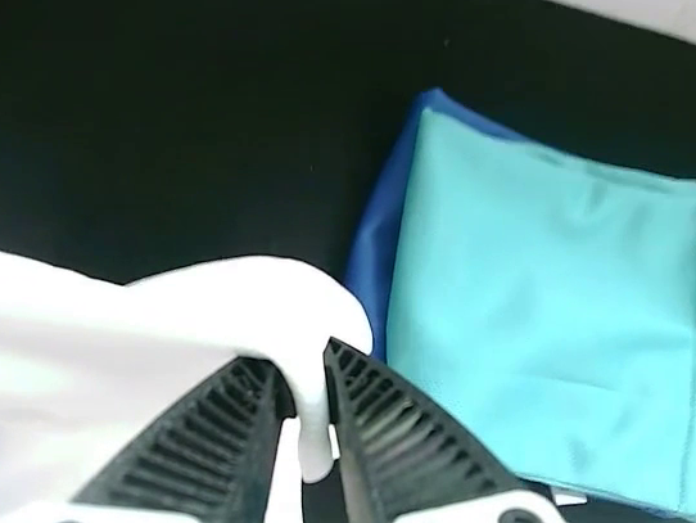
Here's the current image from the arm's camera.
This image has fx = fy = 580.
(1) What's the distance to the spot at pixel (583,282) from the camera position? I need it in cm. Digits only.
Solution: 25.1
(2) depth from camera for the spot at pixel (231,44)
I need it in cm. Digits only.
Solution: 29.4
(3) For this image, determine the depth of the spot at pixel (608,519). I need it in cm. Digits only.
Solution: 26.4
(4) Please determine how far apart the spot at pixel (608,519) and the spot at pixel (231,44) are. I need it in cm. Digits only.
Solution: 29.0
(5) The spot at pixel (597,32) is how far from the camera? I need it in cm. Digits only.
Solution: 34.6
